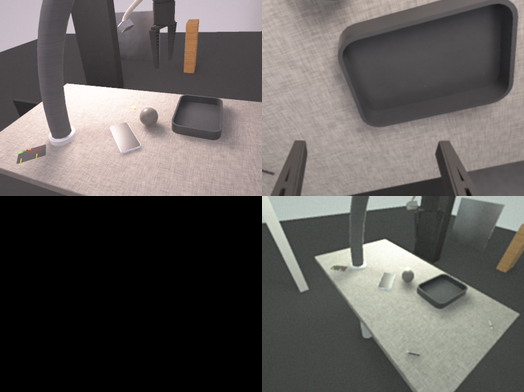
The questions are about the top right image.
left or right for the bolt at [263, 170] left
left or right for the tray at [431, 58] right
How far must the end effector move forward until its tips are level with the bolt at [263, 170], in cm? 21.1 centimetres
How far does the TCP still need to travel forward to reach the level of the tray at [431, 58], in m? 0.221 metres
